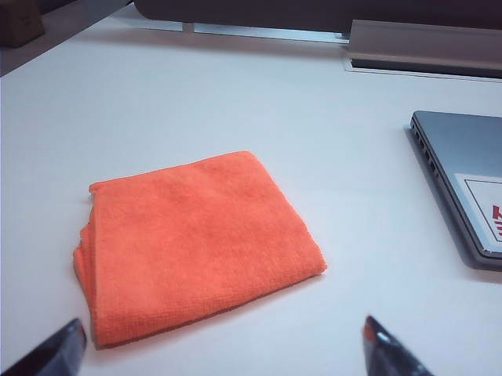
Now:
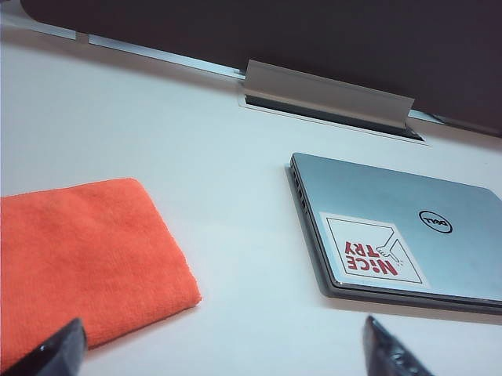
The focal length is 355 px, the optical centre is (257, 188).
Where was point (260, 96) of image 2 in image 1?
[367, 58]
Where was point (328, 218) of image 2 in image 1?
[466, 180]
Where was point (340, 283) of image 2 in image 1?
[490, 253]
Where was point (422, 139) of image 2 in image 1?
out of view
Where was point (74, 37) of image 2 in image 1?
[180, 28]
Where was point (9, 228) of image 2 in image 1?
[145, 201]
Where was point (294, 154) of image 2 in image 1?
[416, 113]
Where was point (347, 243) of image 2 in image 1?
[495, 207]
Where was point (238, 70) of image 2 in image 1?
[339, 35]
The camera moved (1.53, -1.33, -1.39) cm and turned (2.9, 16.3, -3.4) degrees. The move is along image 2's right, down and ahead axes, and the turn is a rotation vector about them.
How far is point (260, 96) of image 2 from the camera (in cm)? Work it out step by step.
Match in image 1: (367, 58)
Lens distortion: small
Corrected for the turn = (367, 58) rotated by (-2.9, -16.3, 3.4) degrees = (268, 87)
Disparity in y = 87 - 96 = -9 px, too small to triangulate
Depth ≈ 71.0 cm
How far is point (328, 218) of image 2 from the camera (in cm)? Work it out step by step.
Match in image 1: (466, 180)
Lens distortion: small
Corrected for the turn = (466, 180) rotated by (-2.9, -16.3, 3.4) degrees = (346, 206)
Disparity in x = 346 - 328 = 18 px
Pixels from centre = 346 - 257 = 89 px
Depth = (focal length * move right - pixels from centre * move ahead) / disparity = (355 * 1.53 - 89 * (-1.39)) / 18 = (543.15 - (-123.71)) / 18 = 666.86 / 18 = 37.0 cm
